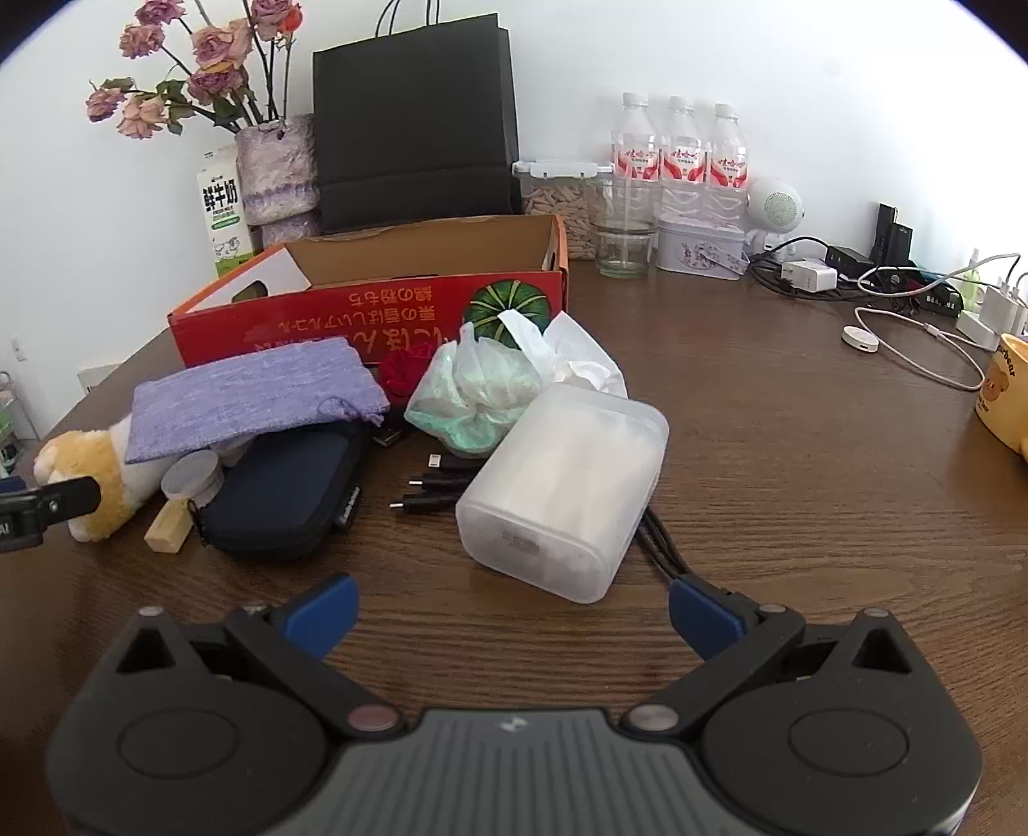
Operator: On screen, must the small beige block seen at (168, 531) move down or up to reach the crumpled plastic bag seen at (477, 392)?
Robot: up
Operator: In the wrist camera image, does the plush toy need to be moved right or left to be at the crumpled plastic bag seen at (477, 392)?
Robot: right
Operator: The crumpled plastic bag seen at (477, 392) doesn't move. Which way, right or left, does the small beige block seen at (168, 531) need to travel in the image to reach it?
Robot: right
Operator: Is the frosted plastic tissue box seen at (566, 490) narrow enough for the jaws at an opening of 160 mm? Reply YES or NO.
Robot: YES
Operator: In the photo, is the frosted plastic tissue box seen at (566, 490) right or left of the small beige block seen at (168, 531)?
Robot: right
